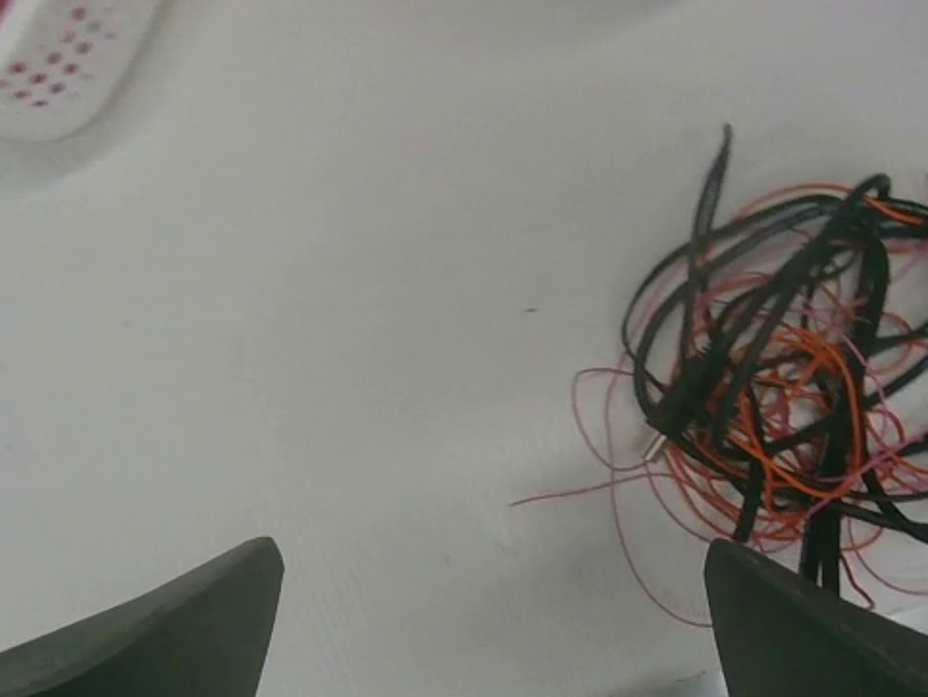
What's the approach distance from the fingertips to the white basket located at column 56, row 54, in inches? 10.7 inches
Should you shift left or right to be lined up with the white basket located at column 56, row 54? left
